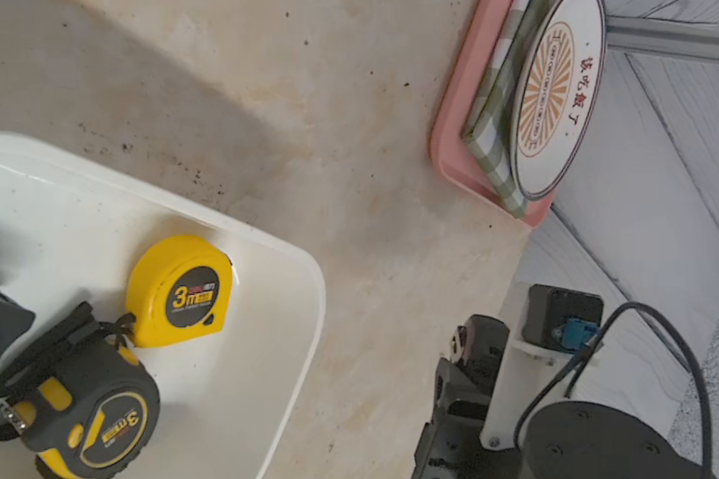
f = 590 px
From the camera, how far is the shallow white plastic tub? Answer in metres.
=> 0.268
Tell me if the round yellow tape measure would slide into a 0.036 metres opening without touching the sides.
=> no
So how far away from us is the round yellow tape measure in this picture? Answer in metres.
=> 0.305
